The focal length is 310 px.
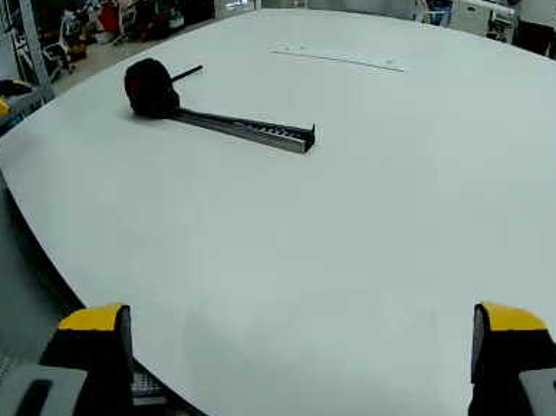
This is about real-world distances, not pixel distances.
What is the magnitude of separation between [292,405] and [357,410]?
0.038 meters

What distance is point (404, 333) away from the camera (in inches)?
7.13

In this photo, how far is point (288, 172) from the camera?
31.2 cm

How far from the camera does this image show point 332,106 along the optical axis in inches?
16.01

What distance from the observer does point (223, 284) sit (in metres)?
0.224

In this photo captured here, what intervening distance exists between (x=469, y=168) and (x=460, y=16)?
9.991 feet

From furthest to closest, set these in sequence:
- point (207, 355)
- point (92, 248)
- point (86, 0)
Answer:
point (86, 0) > point (92, 248) > point (207, 355)

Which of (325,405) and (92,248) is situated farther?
(92,248)

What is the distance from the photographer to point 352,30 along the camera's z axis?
0.757 m

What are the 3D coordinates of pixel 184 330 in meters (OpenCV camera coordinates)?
(-0.066, 0.088, 0.197)

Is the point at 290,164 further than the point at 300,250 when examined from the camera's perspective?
Yes

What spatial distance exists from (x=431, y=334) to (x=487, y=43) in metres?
1.009

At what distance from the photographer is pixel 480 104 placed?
0.402 metres

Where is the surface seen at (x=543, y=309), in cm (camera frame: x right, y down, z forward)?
(20.7, 9.2, 16.4)

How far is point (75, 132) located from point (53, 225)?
9.24 inches

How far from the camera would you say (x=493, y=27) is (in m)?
2.138

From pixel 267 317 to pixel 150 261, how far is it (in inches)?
4.42

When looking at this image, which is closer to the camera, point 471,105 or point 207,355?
point 207,355

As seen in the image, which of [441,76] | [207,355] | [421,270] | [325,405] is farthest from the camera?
[441,76]

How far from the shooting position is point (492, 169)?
0.285 meters

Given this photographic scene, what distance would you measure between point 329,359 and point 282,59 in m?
0.566

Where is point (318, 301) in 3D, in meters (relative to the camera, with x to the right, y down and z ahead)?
(0.027, 0.067, 0.208)

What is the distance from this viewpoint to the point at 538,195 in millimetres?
249
